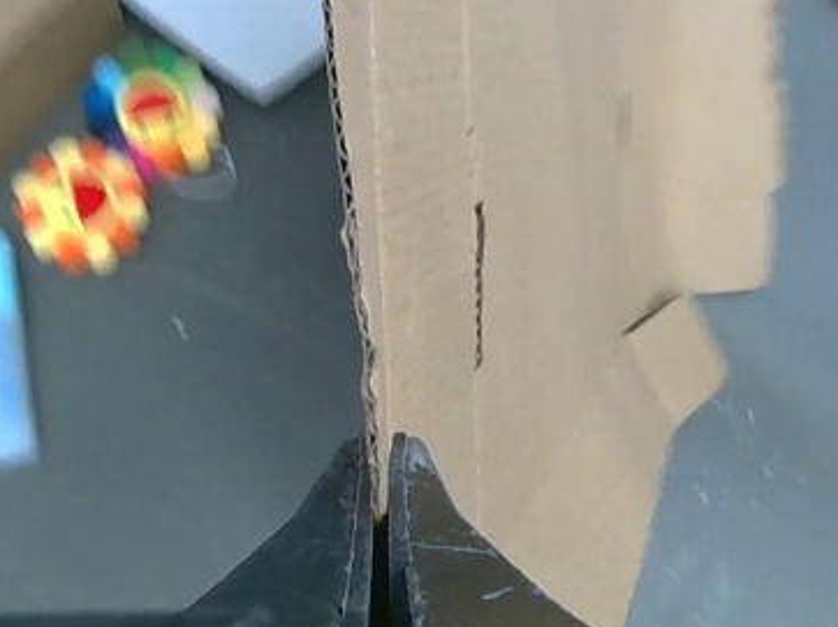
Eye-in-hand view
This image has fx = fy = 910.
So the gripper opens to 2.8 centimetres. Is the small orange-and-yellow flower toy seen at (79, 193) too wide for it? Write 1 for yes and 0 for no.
1
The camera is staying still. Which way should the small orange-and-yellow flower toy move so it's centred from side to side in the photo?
right
